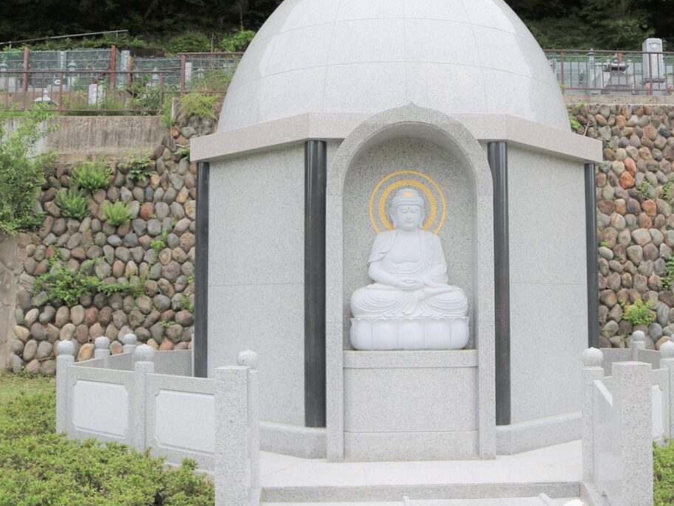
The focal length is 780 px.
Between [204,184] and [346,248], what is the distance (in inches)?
82.6

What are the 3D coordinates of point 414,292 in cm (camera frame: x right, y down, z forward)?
(77, 39, 779)

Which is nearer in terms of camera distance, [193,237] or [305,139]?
[305,139]

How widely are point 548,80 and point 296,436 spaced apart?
16.9ft

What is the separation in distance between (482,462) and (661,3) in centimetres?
2861

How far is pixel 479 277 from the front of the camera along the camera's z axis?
759cm

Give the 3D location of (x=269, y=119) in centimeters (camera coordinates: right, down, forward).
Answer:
(-74, -148, 872)

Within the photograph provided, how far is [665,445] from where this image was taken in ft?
22.9

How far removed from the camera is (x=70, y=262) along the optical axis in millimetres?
15213

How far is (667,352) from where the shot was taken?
7.77 metres

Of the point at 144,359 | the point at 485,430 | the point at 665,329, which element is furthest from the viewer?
the point at 665,329

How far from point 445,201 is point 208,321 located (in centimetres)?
308

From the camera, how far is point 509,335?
768 centimetres

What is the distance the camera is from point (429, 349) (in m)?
7.67

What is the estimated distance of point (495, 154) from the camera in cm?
781

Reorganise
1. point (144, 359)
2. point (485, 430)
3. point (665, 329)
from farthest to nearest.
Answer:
point (665, 329) > point (144, 359) > point (485, 430)

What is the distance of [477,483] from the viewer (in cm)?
653

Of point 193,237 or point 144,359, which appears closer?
point 144,359

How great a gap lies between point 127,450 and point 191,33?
80.6 ft

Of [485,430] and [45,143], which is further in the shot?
[45,143]

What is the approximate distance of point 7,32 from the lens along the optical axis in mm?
29798

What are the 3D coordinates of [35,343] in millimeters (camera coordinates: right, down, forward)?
(-5502, 1644, 14866)

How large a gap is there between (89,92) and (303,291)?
12.0m
